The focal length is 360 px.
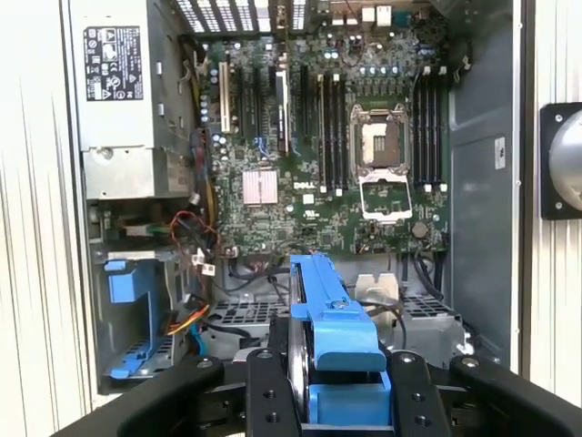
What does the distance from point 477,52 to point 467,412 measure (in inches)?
16.39

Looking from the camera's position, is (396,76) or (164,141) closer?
(164,141)

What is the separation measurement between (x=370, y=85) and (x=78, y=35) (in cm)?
32.5

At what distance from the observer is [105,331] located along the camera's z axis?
35.4cm

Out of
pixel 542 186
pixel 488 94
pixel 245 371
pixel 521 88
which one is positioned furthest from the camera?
pixel 542 186

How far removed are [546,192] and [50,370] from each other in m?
0.74

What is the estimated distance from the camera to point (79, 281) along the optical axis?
1.071 feet

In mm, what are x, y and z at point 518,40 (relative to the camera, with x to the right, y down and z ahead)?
(210, -168, 327)

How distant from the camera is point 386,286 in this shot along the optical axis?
0.40 m

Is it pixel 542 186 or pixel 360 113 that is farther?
pixel 542 186

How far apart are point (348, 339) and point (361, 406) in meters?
0.02

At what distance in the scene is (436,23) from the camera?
1.492ft

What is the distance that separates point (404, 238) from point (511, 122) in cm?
19.4

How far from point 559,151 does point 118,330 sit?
593mm

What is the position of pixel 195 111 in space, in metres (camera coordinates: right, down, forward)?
(-0.121, -0.142, 0.455)

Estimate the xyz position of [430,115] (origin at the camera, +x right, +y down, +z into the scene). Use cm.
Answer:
(18.3, -14.1, 46.8)

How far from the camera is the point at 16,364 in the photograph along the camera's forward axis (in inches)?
19.77

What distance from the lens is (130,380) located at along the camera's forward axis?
33.9cm

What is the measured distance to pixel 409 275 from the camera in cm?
50.2

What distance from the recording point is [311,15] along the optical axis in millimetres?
431

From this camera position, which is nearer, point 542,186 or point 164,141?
point 164,141

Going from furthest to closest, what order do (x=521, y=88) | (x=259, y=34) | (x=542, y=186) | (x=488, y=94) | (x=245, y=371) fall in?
(x=542, y=186), (x=259, y=34), (x=488, y=94), (x=521, y=88), (x=245, y=371)

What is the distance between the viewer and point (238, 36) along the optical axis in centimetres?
46.0
